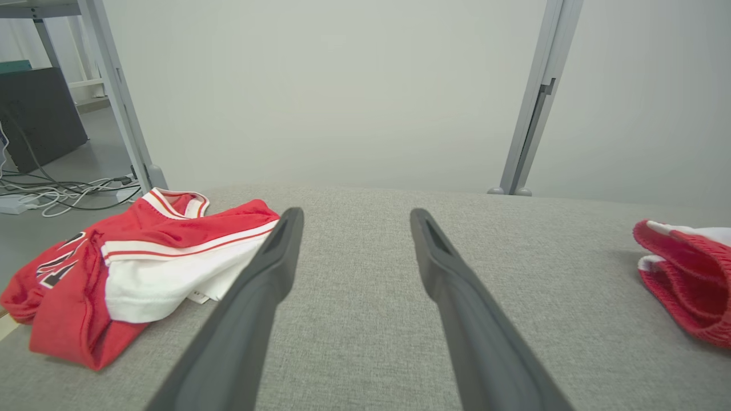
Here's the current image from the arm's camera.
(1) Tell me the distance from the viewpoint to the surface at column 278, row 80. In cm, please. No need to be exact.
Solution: about 64 centimetres
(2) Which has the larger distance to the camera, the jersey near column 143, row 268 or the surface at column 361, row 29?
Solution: the surface at column 361, row 29
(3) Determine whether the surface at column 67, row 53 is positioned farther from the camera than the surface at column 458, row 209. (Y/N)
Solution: Y
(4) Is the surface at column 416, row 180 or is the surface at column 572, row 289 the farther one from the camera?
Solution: the surface at column 416, row 180
